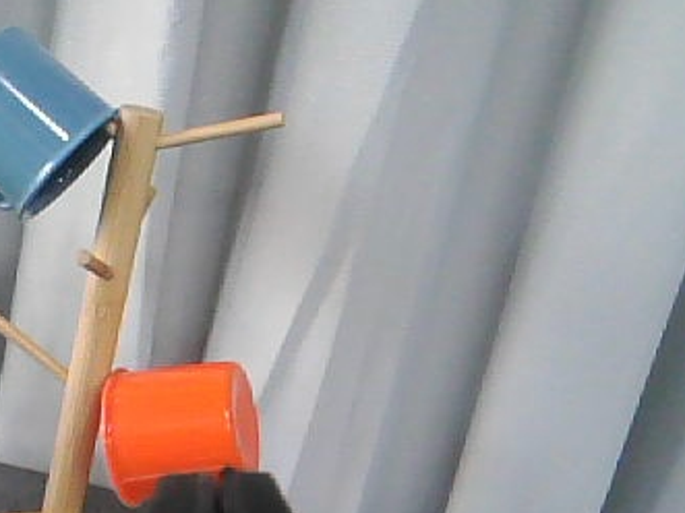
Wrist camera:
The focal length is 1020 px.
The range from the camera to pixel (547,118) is 64 centimeters.
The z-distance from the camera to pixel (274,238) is 63 centimeters.
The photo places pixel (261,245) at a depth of 63 centimeters.
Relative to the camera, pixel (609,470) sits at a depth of 66 centimeters.
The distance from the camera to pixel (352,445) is 68 centimeters.
